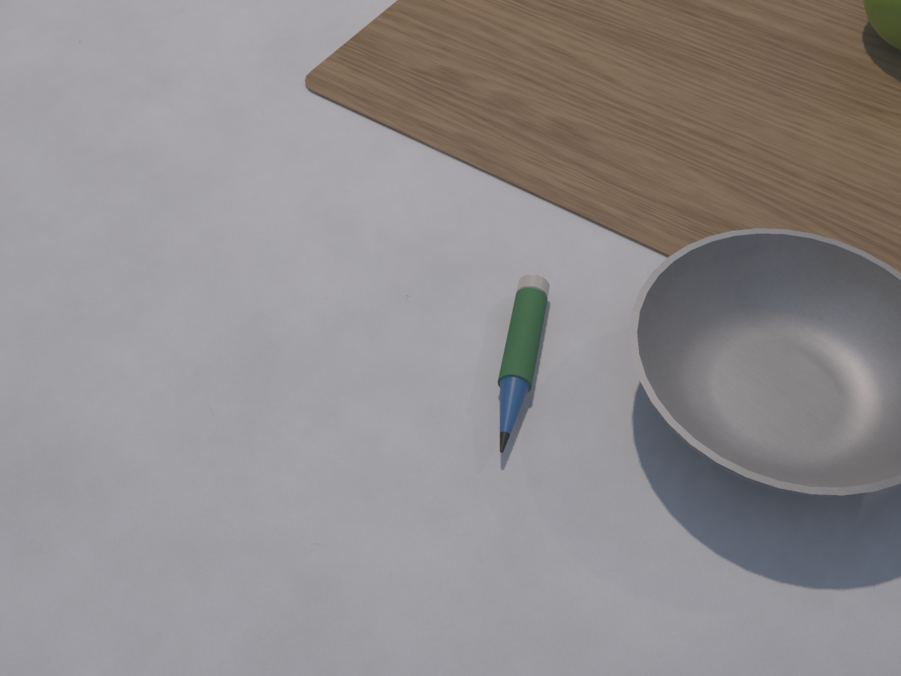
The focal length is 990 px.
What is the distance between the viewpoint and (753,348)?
1.370ft

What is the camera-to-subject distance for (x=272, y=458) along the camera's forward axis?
15.43 inches

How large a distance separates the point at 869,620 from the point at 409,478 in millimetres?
174

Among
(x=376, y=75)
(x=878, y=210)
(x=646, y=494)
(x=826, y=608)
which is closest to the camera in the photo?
(x=826, y=608)

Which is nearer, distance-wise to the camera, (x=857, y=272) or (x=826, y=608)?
(x=826, y=608)

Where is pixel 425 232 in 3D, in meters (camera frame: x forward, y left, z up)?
(0.467, 0.012, 0.050)

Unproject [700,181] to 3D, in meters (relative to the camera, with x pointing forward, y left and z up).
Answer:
(0.485, -0.122, 0.076)

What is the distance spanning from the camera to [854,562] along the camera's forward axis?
14.36 inches

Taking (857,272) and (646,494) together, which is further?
(857,272)

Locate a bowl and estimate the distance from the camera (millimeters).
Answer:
(777, 359), 414 millimeters

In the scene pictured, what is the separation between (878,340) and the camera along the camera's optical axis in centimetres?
40.9

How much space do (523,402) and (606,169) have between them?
14.5cm

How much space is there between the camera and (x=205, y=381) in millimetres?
415

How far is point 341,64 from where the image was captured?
541 mm

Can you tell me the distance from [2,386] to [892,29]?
46.9 cm

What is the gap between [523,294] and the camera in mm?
426

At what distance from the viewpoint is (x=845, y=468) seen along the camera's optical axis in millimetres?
376
